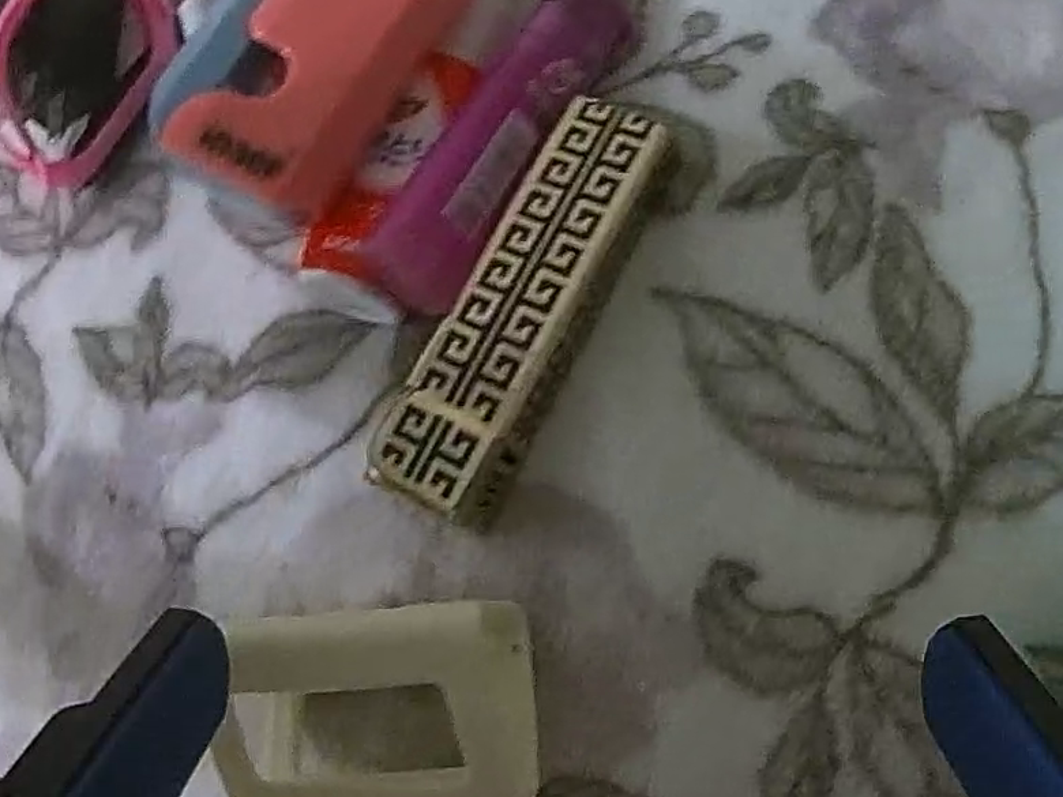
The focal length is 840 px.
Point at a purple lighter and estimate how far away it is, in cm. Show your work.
Pixel: (579, 29)
Opposite edges: (460, 112), (529, 160)
Apparent size = √((529 − 460)² + (160 − 112)²) = 84 px
True size ≈ 1.5 cm
Depth = focal length × true size / apparent size = 840 × 1.5 / 84 = 15.0 cm
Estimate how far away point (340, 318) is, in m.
0.164
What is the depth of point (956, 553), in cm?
12.7
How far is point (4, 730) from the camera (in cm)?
15.0
